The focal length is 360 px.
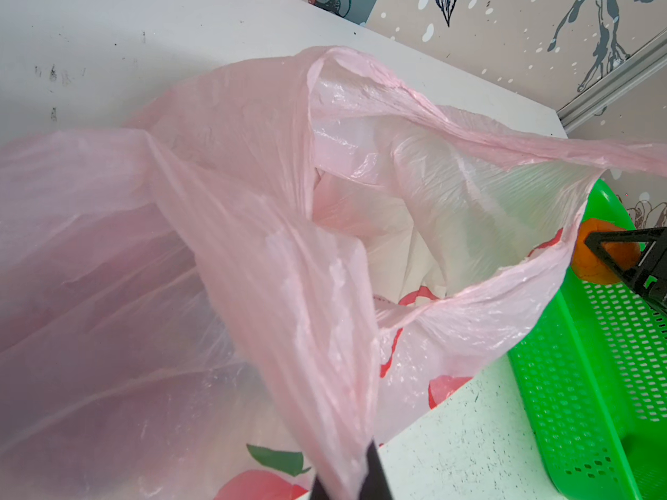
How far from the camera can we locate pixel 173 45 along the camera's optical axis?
0.354 m

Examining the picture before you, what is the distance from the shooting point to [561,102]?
78.6 cm

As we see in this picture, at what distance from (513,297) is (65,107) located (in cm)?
33.8

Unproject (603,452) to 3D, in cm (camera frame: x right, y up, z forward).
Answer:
(23.8, -16.6, 31.0)

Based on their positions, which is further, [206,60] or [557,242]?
[206,60]

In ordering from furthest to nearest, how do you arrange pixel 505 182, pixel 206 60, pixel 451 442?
pixel 206 60 > pixel 451 442 > pixel 505 182

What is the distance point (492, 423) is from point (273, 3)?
0.526 metres

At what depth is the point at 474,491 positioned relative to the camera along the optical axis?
32.7 cm

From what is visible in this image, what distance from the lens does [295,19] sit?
460 mm

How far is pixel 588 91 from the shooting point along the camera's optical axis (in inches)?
29.87

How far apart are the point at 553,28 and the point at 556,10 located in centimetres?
3.4

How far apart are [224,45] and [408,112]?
0.919 ft

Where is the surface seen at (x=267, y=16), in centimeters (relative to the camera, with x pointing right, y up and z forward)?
(-8.1, 27.2, 43.6)

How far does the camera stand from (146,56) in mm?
334

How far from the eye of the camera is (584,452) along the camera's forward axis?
0.330m

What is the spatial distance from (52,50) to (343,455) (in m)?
0.372

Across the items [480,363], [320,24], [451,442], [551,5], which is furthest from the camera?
[551,5]

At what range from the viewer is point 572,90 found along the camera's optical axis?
2.472 feet

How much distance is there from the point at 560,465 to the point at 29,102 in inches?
21.74

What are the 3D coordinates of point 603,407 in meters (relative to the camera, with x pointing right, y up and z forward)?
(0.234, -0.127, 0.303)

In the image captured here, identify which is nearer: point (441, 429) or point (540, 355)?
point (441, 429)

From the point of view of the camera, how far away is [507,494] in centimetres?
34.1

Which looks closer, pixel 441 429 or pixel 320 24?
pixel 441 429
